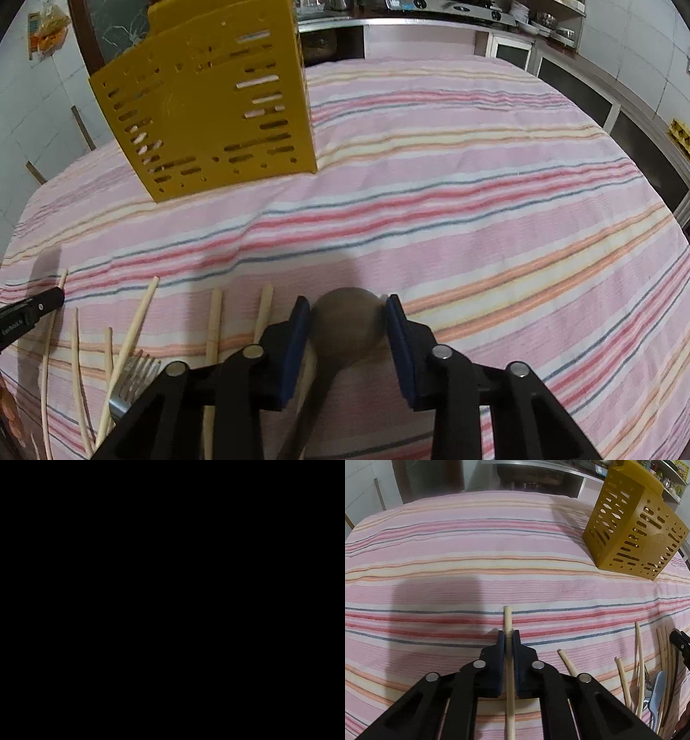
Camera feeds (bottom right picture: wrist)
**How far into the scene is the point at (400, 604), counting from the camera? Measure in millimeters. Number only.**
106

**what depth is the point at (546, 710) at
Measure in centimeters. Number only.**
4.8

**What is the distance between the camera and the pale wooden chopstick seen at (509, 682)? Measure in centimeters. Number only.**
9.3

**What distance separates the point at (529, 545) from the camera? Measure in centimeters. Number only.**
15.8

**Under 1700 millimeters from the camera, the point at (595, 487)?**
Yes

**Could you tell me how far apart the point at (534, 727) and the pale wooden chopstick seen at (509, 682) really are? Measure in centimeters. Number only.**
4.0

